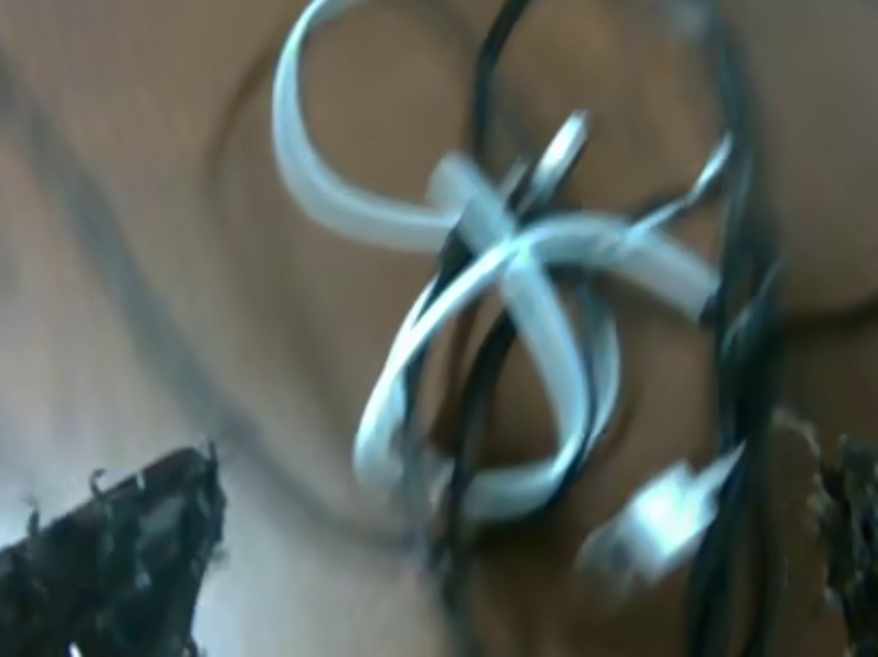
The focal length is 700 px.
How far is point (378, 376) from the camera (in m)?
0.189
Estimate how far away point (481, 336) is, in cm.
19.6
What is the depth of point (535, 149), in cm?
21.6
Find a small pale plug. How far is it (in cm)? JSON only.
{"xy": [653, 516], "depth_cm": 18.6}
